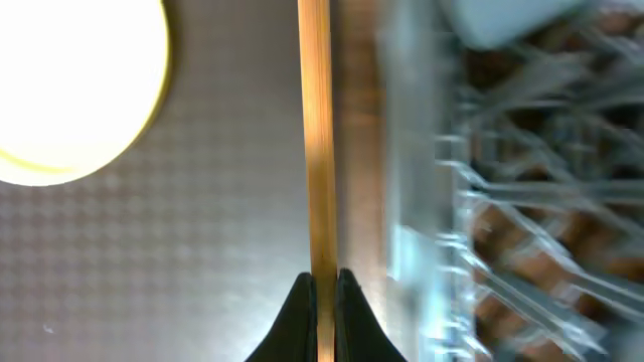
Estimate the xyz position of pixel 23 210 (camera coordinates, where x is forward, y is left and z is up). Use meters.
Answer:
(0.249, 0.227, -0.024)

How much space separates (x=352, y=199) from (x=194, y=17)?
0.17 m

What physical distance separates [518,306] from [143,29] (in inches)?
11.45

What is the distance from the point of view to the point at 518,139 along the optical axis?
8.00 inches

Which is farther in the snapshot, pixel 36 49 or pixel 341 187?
pixel 36 49

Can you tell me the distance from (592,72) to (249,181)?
0.23m

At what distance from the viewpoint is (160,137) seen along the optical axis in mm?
239

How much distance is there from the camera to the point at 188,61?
238 millimetres

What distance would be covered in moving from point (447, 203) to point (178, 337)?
0.21 meters

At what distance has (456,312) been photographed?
0.21 m

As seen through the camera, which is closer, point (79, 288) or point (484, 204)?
point (484, 204)

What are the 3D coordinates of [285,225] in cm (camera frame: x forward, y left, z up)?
(22.9, 2.3, -3.2)

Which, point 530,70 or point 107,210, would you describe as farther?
point 107,210

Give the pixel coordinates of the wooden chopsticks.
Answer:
(314, 131)

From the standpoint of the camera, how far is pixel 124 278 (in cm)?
24.0

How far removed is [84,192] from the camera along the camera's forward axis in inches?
9.62

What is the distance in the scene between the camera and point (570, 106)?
19.8 cm

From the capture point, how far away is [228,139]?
0.23 meters
